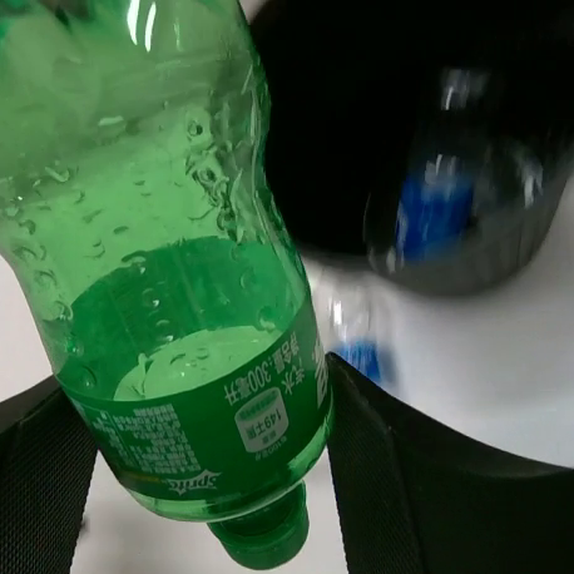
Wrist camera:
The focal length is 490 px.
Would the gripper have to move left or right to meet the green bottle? left
